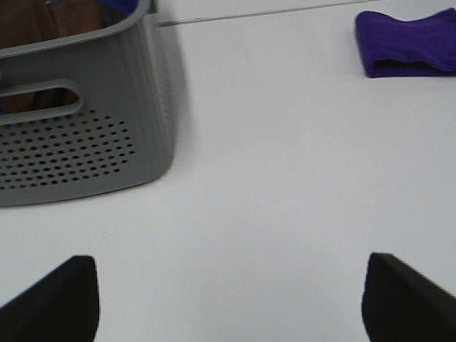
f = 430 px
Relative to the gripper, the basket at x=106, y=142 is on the left.
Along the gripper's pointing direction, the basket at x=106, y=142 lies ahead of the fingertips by 300 mm.
